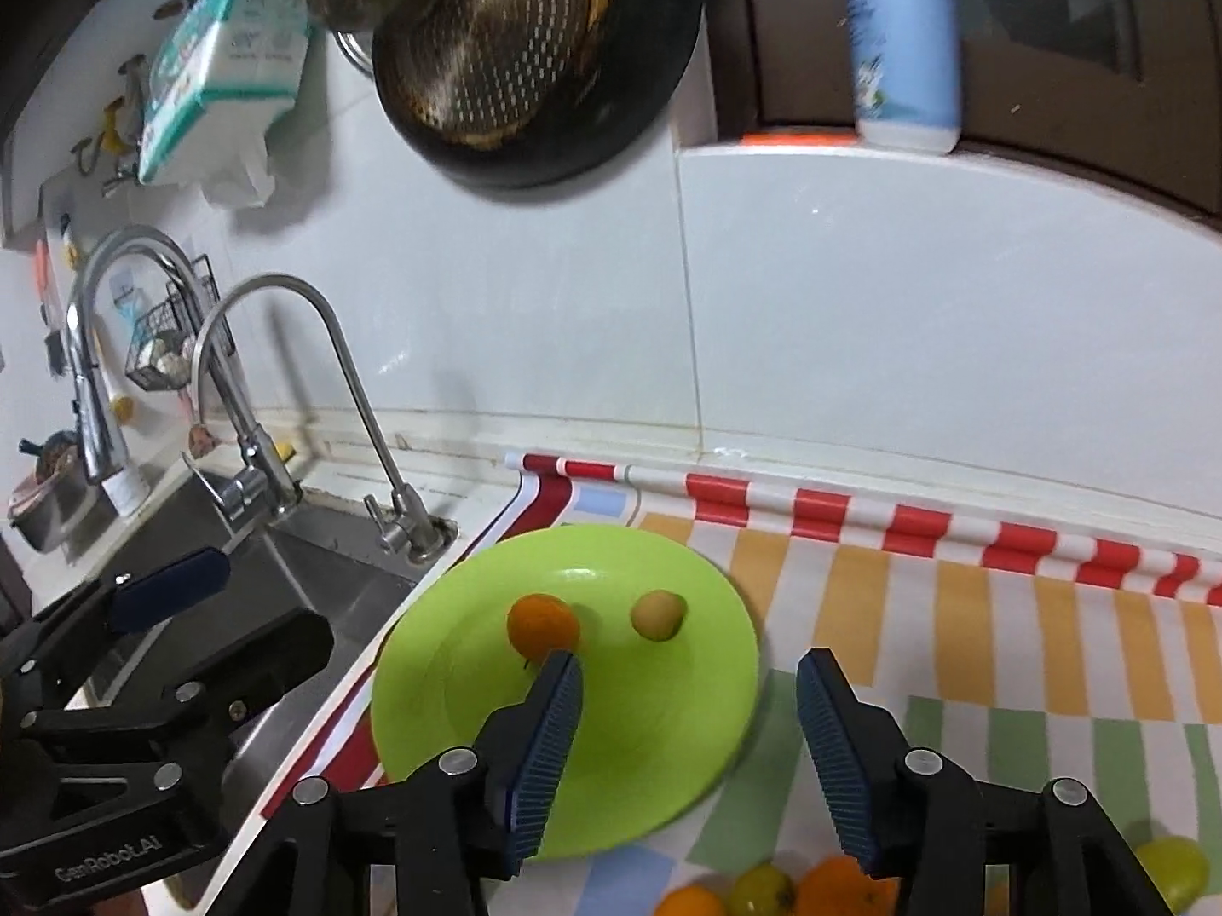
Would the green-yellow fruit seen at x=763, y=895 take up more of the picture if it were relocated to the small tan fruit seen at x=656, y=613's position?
No
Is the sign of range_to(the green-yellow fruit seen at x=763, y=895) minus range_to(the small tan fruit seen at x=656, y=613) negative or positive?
Negative
